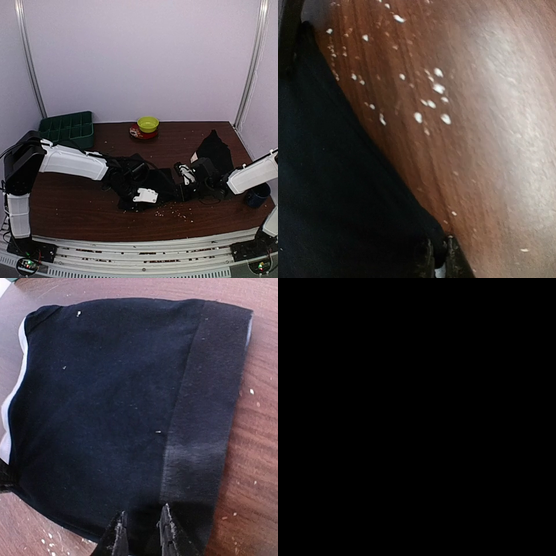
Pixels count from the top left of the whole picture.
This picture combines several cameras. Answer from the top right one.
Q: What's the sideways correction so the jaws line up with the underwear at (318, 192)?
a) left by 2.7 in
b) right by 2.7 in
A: a)
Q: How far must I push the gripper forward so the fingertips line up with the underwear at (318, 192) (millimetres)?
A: 11 mm.
